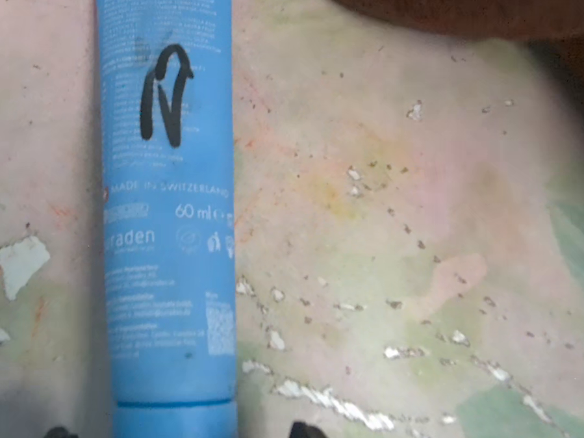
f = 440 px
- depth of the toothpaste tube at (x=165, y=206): 4.0 inches.
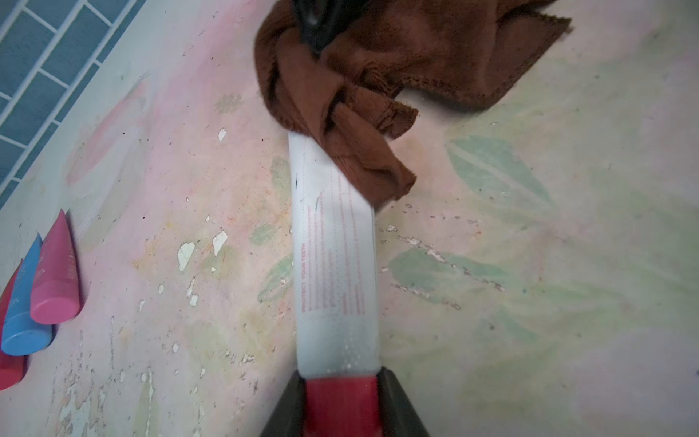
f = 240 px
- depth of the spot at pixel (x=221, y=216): 7.0 inches.
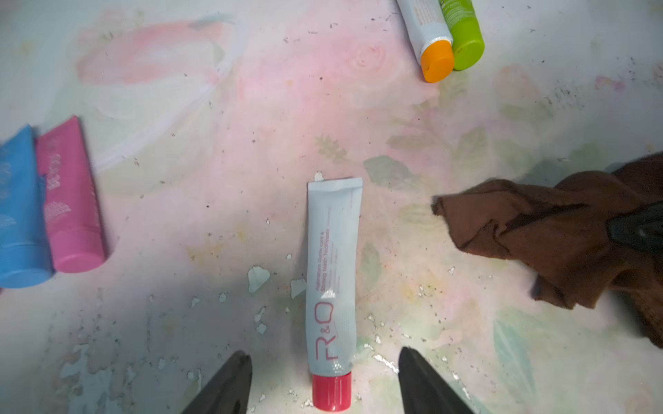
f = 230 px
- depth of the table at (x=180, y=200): 8.3 inches.
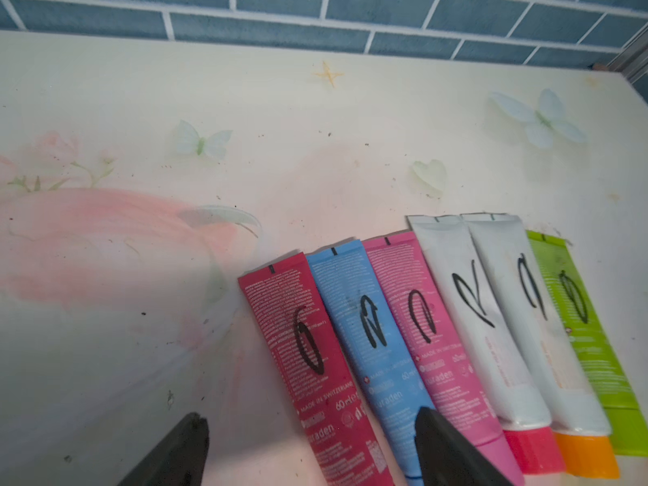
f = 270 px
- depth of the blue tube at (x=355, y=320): 6.3 inches.
